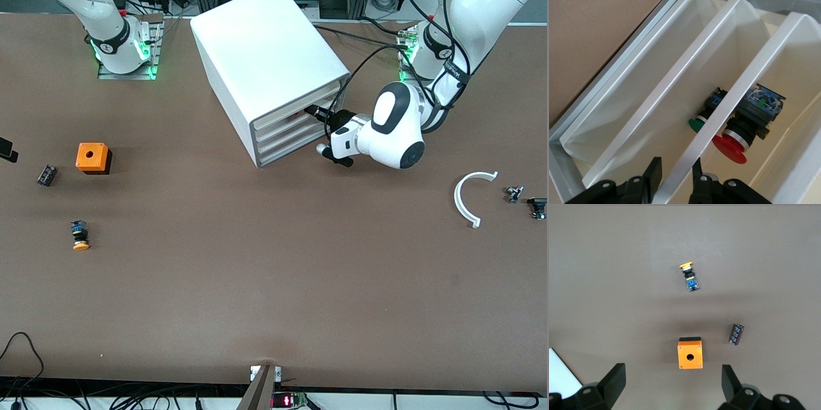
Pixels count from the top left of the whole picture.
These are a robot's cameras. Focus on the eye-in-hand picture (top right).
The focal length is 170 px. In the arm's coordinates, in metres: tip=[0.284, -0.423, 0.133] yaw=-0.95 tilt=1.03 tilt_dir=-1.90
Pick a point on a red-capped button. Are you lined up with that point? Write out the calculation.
Red-capped button: pixel (742, 132)
Spot straight below the gripper: (648, 137)
Gap right in the picture ≈ 0.065 m
Gap up in the picture ≈ 0.022 m
Picture right, in the arm's axes = (cos(yaw), sin(yaw)) = (cos(-0.95), sin(-0.95)) = (0.582, -0.813)
Picture up, in the arm's axes = (-sin(yaw), cos(yaw)) = (0.813, 0.582)
Move = gap right × picture right + gap up × picture up = 0.065 × (0.582, -0.813) + 0.022 × (0.813, 0.582) = (0.056, -0.040) m
Goal = tip + move = (0.284, -0.423) + (0.056, -0.040) = (0.340, -0.463) m
Distance to move = √(0.056² + (-0.040)²) = 0.069 m
Lined up (within 0.02 m)? 0.069 ≥ 0.02, so no
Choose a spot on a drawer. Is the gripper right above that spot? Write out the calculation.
Drawer: pixel (719, 127)
Spot straight below the gripper: (648, 137)
Gap right in the picture ≈ 0.038 m
Gap up in the picture ≈ 0.046 m
Picture right, in the arm's axes = (cos(yaw), sin(yaw)) = (cos(-0.95), sin(-0.95)) = (0.582, -0.813)
Picture up, in the arm's axes = (-sin(yaw), cos(yaw)) = (0.813, 0.582)
Move = gap right × picture right + gap up × picture up = 0.038 × (0.582, -0.813) + 0.046 × (0.813, 0.582) = (0.060, -0.004) m
Goal = tip + move = (0.284, -0.423) + (0.060, -0.004) = (0.344, -0.427) m
Distance to move = √(0.060² + (-0.004)²) = 0.060 m
Lined up (within 0.02 m)? 0.060 ≥ 0.02, so no
